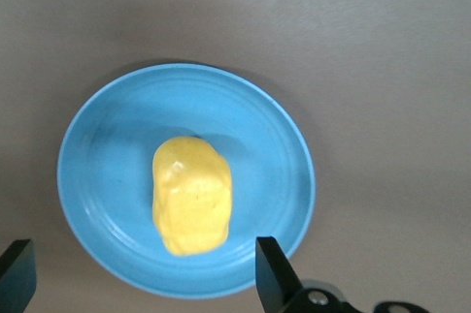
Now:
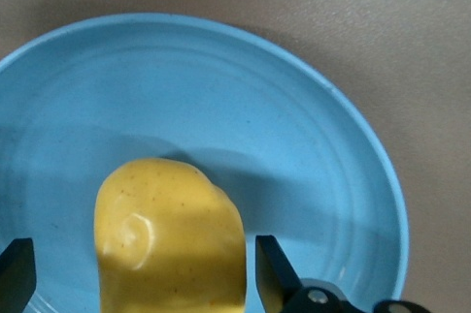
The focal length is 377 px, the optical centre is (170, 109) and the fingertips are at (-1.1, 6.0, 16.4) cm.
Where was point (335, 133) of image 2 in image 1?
[279, 125]
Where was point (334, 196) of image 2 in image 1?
[280, 159]
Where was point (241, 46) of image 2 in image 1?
[229, 80]
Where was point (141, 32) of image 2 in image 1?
[178, 71]
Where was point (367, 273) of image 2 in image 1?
[298, 203]
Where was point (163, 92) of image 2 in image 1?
[187, 102]
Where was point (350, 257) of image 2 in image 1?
[290, 195]
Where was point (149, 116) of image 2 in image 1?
[179, 115]
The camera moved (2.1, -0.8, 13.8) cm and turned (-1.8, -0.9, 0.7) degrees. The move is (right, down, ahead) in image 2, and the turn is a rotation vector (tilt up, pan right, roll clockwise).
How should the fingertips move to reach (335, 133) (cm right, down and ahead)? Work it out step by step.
Match in image 1: (279, 125)
Lens distortion: small
With the camera's turn undone = (279, 125) rotated by (1.8, 0.9, -0.7) degrees = (285, 112)
Shift in x = 285 - 335 = -50 px
Pixels from centre = 285 - 170 = 115 px
Depth = (focal length × move right - pixels from centre × move ahead) / shift = (377 × 2.1 - 115 × 13.8) / (-50) = (791.7 - 1587) / (-50) = -795.3 / (-50) = 15.9 cm
Right of the camera = (x - centre x) × depth / focal length = (335 - 170) × 15.9 / 377 = 7.0 cm
Down from the camera = (y - centre y) × depth / focal length = (133 - 109) × 15.9 / 377 = 1.0 cm
Offset = (right, down, depth) - fingertips = (7.0, 1.0, 15.9) - (-1.1, 6.0, 16.4) = (8.1, -5.0, -0.5) cm
Is that point where the fingertips would close? no
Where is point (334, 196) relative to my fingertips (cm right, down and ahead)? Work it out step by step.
Match in image 1: (280, 159)
Lens distortion: small
With the camera's turn undone = (280, 159) rotated by (1.8, 0.9, -0.7) degrees = (287, 146)
Shift in y = 146 - 196 = -50 px
Pixels from centre = 146 - 109 = 37 px
Depth = (focal length × move down - pixels from centre × move ahead) / shift = (377 × (-0.8) - 37 × 13.8) / (-50) = (-301.6 - 510.6) / (-50) = -812.2 / (-50) = 16.2 cm
Right of the camera = (x - centre x) × depth / focal length = (334 - 170) × 16.2 / 377 = 7.0 cm
Down from the camera = (y - centre y) × depth / focal length = (196 - 109) × 16.2 / 377 = 3.7 cm
Offset = (right, down, depth) - fingertips = (7.0, 3.7, 16.2) - (-1.1, 6.0, 16.4) = (8.1, -2.3, -0.2) cm
Is that point where the fingertips would close? no
